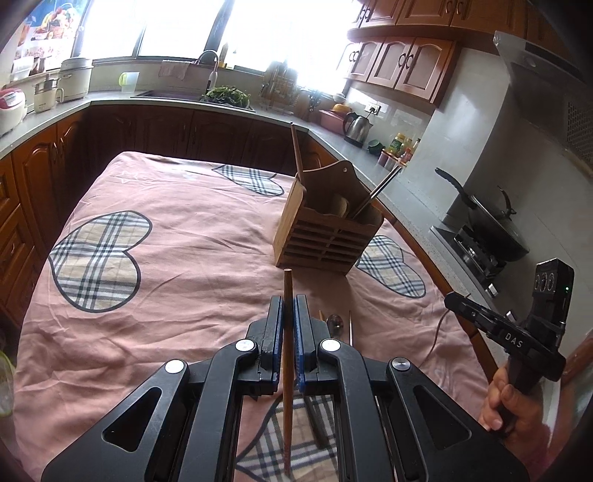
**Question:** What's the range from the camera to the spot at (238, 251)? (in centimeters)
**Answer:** The distance from the camera to the spot at (238, 251) is 37 centimeters.

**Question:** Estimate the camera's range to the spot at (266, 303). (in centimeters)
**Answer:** In camera coordinates, the spot at (266, 303) has a depth of 31 centimeters.

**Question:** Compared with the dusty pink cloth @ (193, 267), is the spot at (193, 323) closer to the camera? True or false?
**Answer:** True.

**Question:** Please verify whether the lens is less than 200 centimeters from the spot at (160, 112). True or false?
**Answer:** True.

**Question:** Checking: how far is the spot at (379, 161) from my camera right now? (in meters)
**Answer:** In camera coordinates, the spot at (379, 161) has a depth of 1.21 meters.

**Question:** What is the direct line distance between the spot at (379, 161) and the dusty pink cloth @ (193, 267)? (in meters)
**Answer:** The actual distance between the spot at (379, 161) and the dusty pink cloth @ (193, 267) is close to 1.25 meters.

